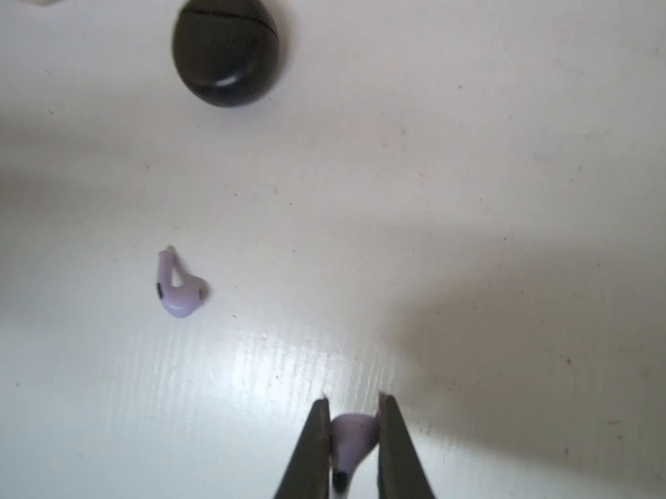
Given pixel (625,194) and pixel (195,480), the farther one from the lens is pixel (195,480).
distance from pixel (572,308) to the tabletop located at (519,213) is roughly 0.04 m
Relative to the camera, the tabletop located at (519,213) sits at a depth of 0.12 m.
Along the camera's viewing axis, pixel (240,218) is 0.15 m out.
